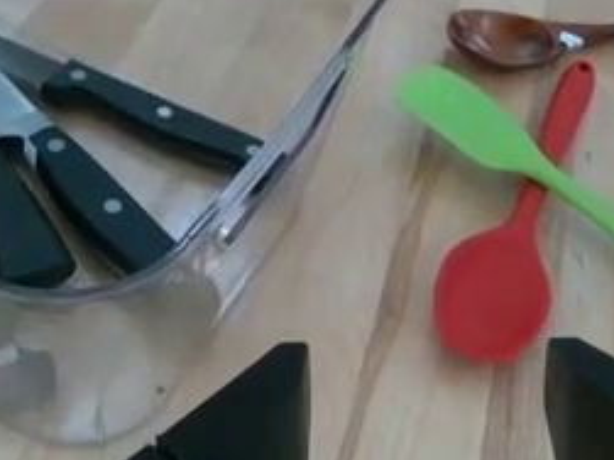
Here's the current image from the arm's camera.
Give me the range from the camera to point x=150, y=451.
I'd say 7.4 cm.
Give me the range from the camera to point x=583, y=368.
I'd say 9.2 cm.
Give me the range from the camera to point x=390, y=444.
I'd say 25.2 cm.
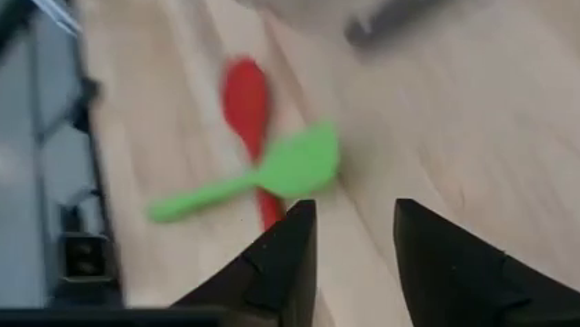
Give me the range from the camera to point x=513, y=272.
I'd say 6.7 cm.
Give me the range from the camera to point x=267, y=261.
I'd say 7.3 cm.
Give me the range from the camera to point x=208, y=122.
I'd say 37.6 cm.
